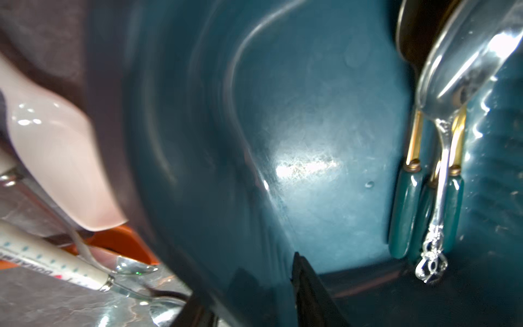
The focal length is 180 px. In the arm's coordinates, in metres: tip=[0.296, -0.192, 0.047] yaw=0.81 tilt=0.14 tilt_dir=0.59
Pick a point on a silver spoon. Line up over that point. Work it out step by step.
Silver spoon: pixel (441, 184)
Going straight down, the gripper lands at: (253, 219)
Offset right in the picture ≈ 0.113 m
Offset up in the picture ≈ 0.026 m
Picture right, in the arm's axes = (cos(yaw), sin(yaw)) = (cos(0.81), sin(0.81)) = (0.689, 0.724)
Picture up, in the arm's axes = (-sin(yaw), cos(yaw)) = (-0.724, 0.689)
Move = offset right * picture right + offset up * picture up = 0.113 * (0.689, 0.724) + 0.026 * (-0.724, 0.689) = (0.059, 0.100) m
Goal = tip + move = (0.296, -0.192) + (0.059, 0.100) = (0.355, -0.092) m
Distance to move = sqrt(0.059^2 + 0.100^2) = 0.116 m
Lined up to begin with (within 0.02 m)? 0.116 >= 0.02, so no
